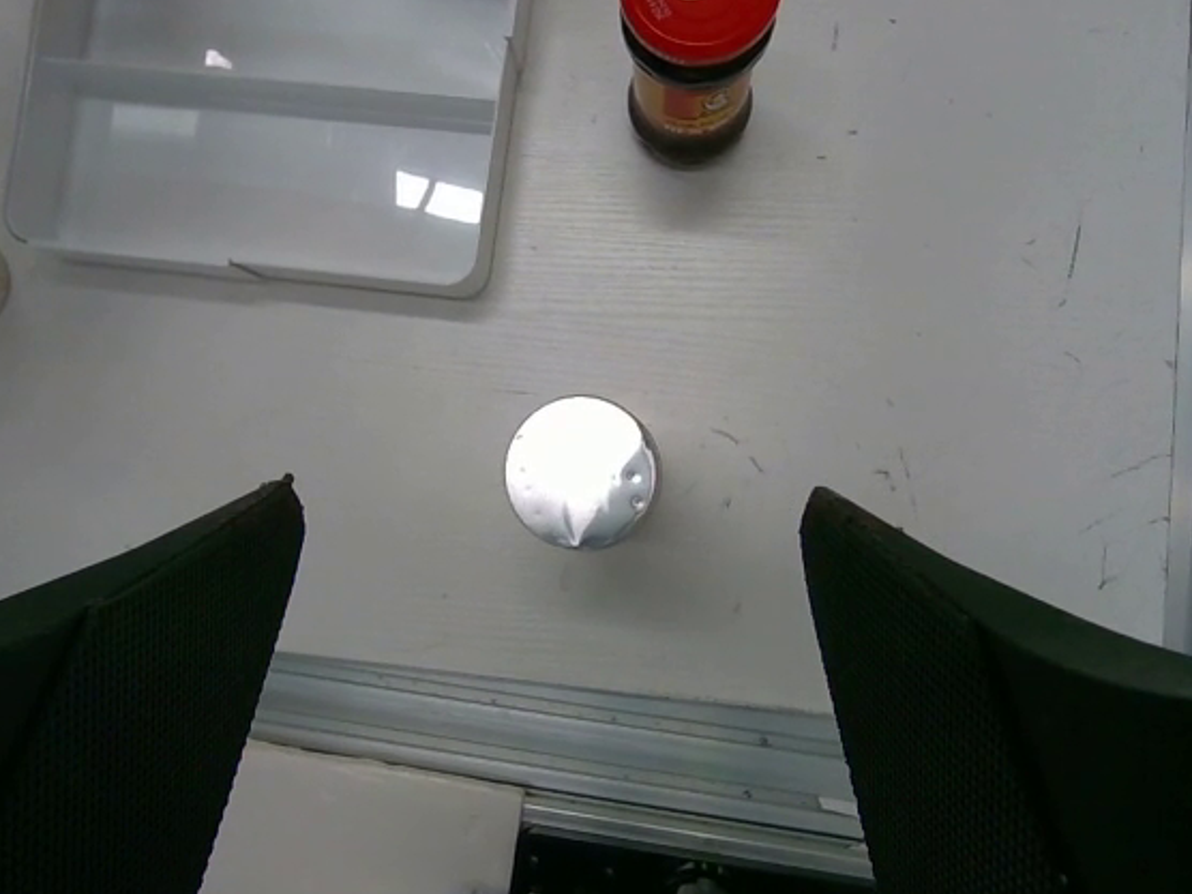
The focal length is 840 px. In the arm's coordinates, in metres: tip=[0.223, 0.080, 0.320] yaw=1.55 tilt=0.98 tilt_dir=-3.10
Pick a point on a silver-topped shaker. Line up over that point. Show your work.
Silver-topped shaker: at (579, 472)
Where the gripper would land: (609, 491)
Offset right in the picture ≈ -0.010 m
Offset up in the picture ≈ 0.007 m
Picture right, in the arm's axes = (cos(yaw), sin(yaw)) = (cos(1.55), sin(1.55)) = (0.021, 1.000)
Picture up, in the arm's axes = (-sin(yaw), cos(yaw)) = (-1.000, 0.021)
Move = offset right * picture right + offset up * picture up = -0.010 * (0.021, 1.000) + 0.007 * (-1.000, 0.021) = (-0.007, -0.010) m
Target = tip + move = (0.223, 0.080) + (-0.007, -0.010) = (0.216, 0.070) m
Distance to move = sqrt((-0.007)^2 + (-0.010)^2) = 0.012 m
Lined up before the move (within 0.02 m)? 0.012 < 0.02, so yes
